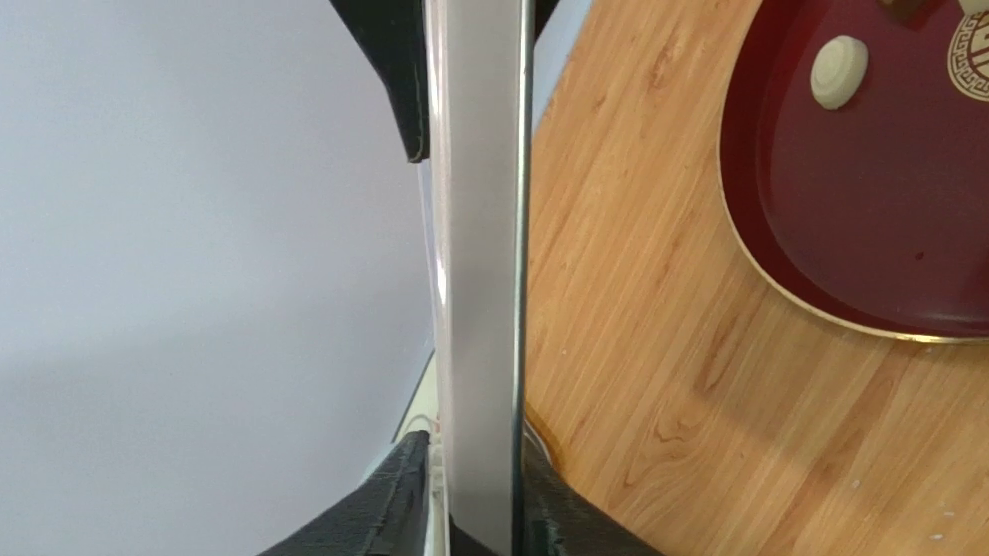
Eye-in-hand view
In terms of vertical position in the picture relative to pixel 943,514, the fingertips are further up.
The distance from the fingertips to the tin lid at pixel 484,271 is 7.2 centimetres.
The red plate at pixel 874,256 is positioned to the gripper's right.
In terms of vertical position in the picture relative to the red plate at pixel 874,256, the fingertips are further down.
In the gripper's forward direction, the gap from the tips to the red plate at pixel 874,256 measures 16.8 centimetres.
